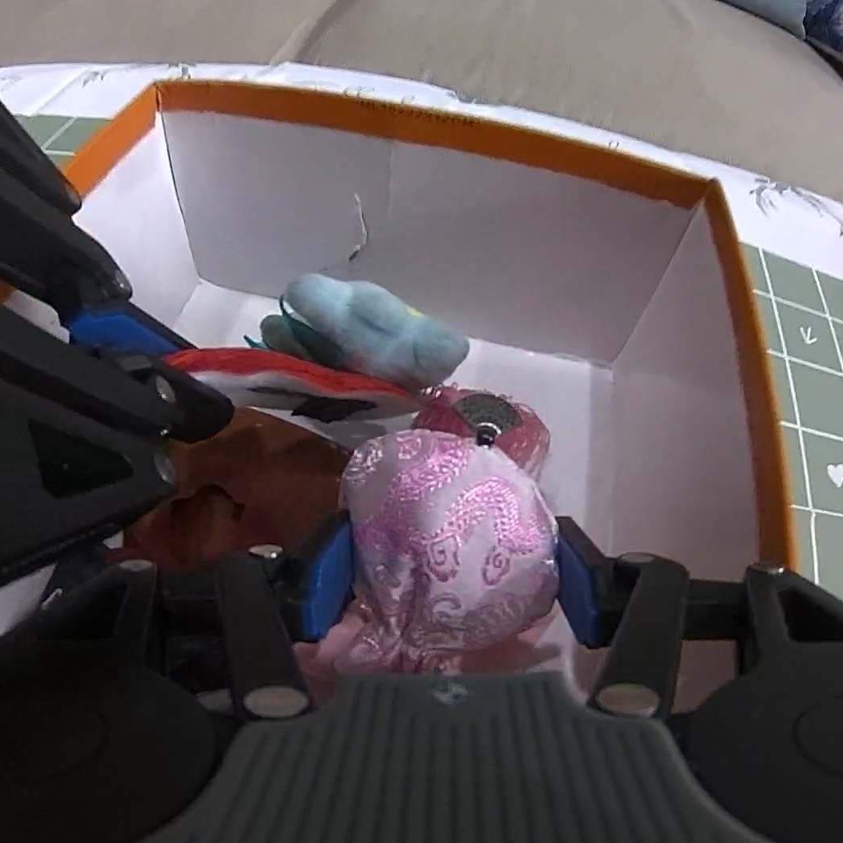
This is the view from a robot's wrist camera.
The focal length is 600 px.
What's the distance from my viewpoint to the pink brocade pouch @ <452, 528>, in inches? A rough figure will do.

Around 5 in

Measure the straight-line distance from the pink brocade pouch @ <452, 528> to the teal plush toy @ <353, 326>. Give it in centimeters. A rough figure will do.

Around 6 cm

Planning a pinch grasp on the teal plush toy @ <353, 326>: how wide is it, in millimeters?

Around 25 mm

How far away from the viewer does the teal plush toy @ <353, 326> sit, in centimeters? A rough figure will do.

Around 16 cm

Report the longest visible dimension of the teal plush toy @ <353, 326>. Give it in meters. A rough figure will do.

Around 0.05 m

